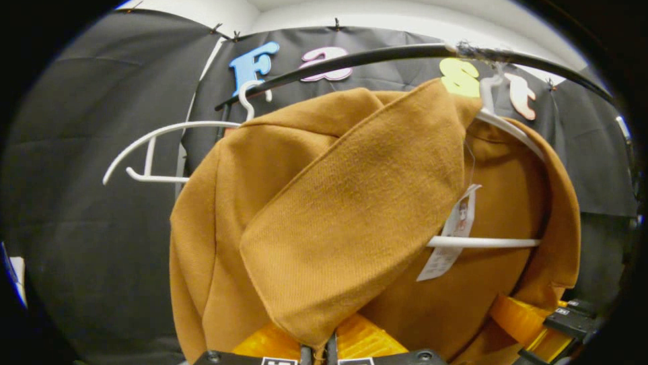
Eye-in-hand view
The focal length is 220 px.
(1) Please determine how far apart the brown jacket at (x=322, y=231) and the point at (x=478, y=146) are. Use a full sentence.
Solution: The distance of the brown jacket at (x=322, y=231) from the point at (x=478, y=146) is about 13.4 centimeters.
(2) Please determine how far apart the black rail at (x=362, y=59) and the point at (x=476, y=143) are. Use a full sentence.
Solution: The distance of the black rail at (x=362, y=59) from the point at (x=476, y=143) is about 13.6 centimeters.
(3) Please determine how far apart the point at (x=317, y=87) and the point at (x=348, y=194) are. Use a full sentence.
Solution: The distance of the point at (x=317, y=87) from the point at (x=348, y=194) is about 81.3 centimeters.
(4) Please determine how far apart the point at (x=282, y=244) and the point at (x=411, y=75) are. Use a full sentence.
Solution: The distance of the point at (x=282, y=244) from the point at (x=411, y=75) is about 88.3 centimeters.
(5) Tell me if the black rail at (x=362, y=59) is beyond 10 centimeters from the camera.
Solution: yes
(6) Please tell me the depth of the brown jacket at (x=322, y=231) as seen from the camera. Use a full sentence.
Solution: Seen from the camera, the brown jacket at (x=322, y=231) lies at a depth of 8.5 centimeters.
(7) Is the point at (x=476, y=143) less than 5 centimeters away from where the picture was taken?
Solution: no
